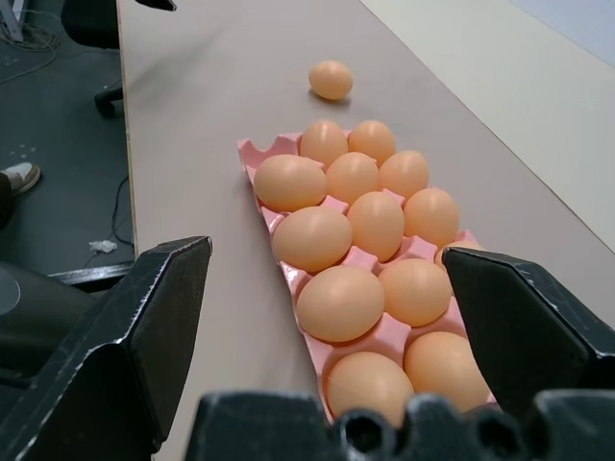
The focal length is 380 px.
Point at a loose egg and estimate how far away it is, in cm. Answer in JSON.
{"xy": [330, 80], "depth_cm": 38.8}
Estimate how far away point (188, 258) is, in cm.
8.2
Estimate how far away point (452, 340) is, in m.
0.195
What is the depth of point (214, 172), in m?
0.315
